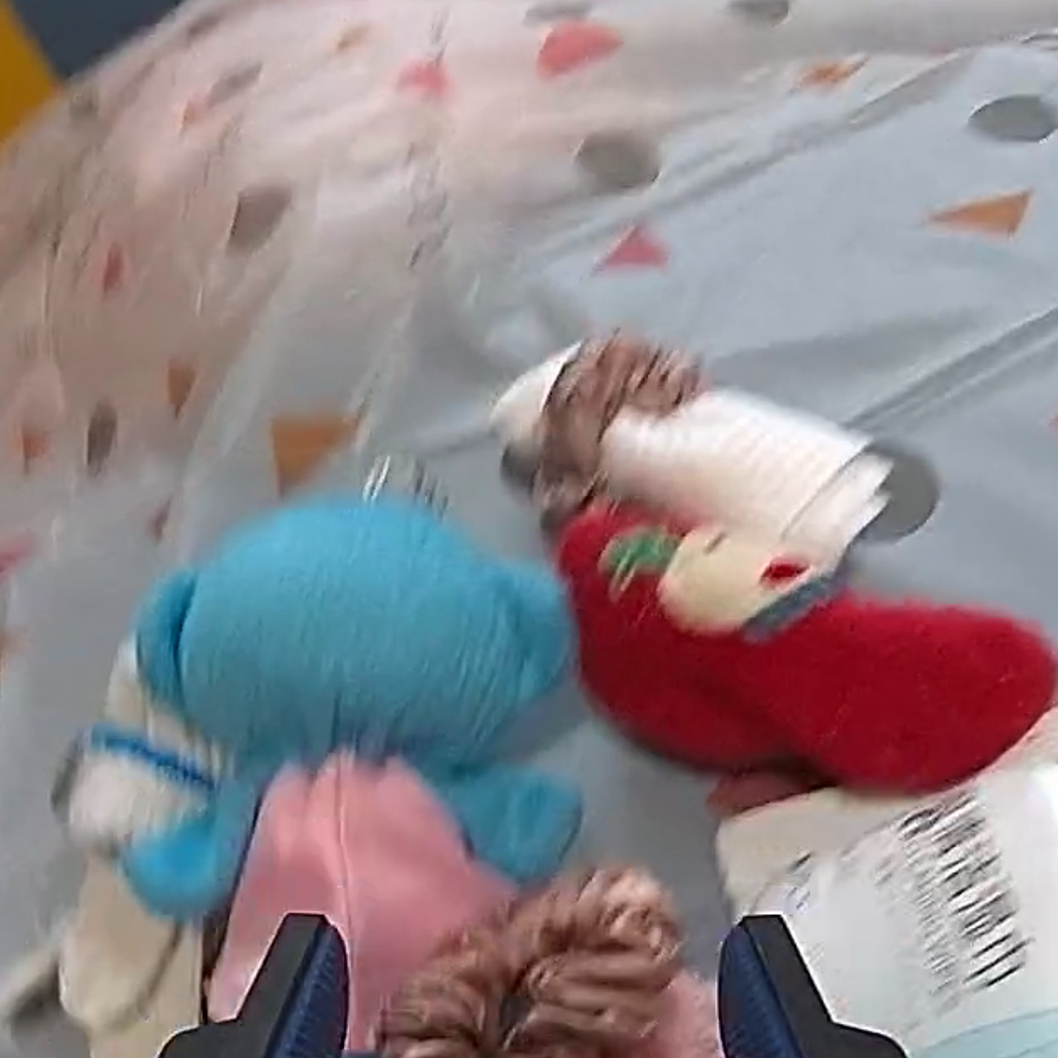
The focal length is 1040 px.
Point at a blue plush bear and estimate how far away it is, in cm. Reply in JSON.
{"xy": [333, 630], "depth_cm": 19.9}
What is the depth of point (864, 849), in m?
0.17
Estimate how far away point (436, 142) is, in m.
0.35
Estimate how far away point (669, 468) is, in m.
0.23
